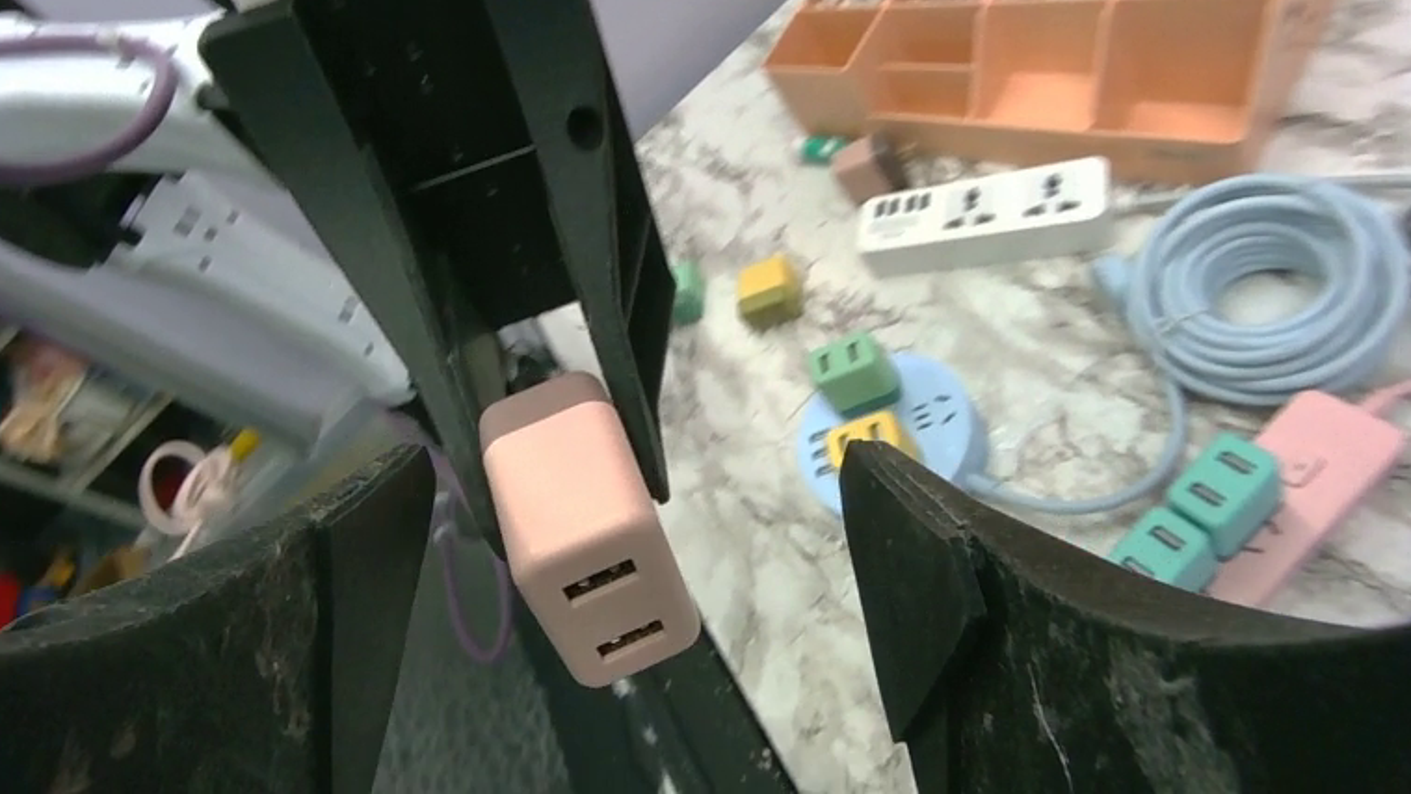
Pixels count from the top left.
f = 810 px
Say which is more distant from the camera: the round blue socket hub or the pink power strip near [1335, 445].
The round blue socket hub.

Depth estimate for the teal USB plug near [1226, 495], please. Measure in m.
0.33 m.

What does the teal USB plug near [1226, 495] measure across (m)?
0.04 m.

